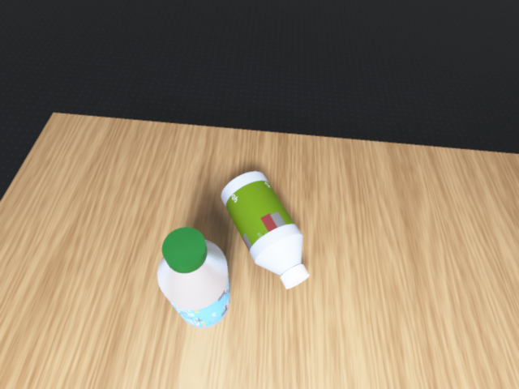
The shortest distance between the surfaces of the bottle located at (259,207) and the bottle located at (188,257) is 39 mm.
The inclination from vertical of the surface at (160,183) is 90°.
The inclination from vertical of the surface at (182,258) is 90°.
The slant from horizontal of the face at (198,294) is 65°.
